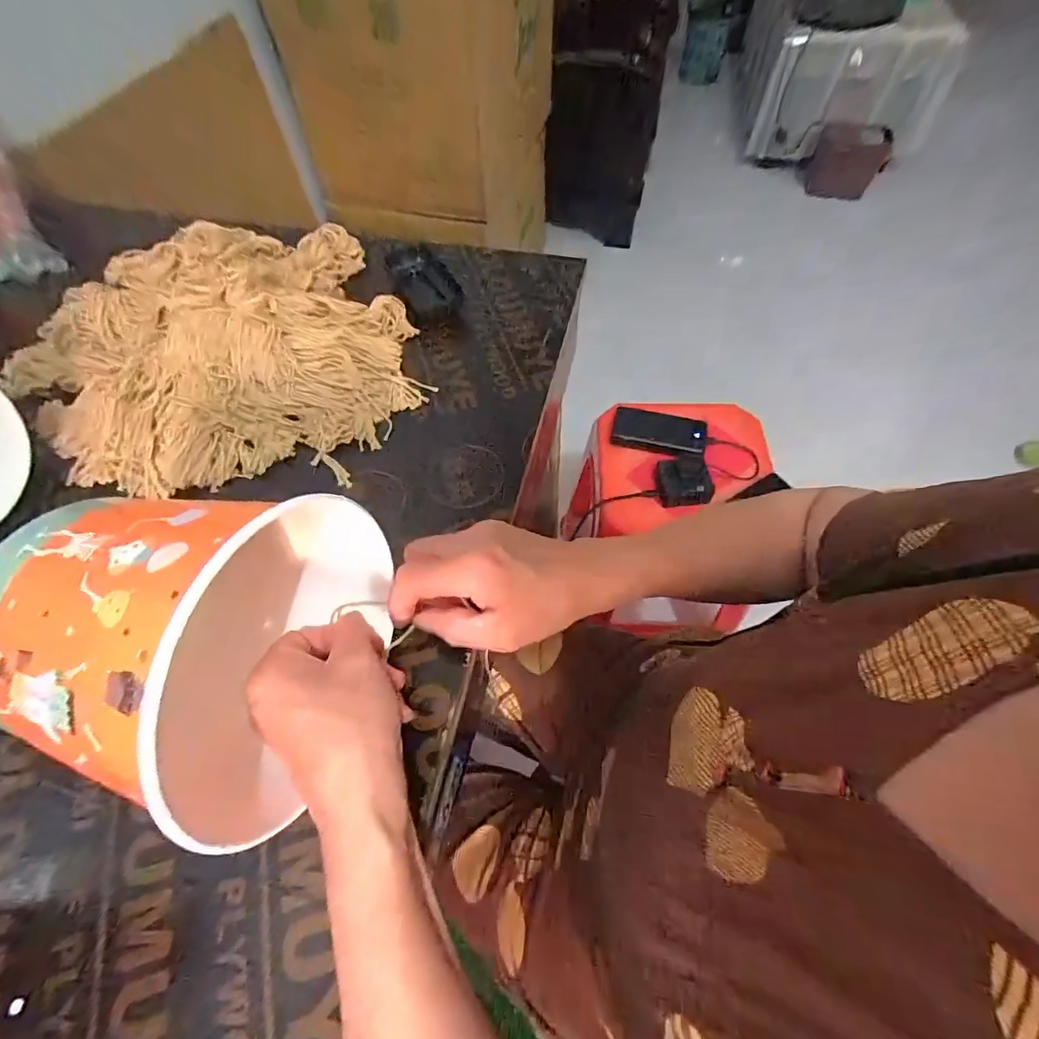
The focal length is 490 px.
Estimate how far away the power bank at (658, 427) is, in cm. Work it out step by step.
Edge pixels: (612, 423), (707, 442)
True size: about 17.1 cm
Size in the image = sqrt((707 - 612)^2 + (442 - 423)^2) = 97 px
Depth = focal length * true size / size in the image = 490 * 17.1 / 97 = 86.4 cm
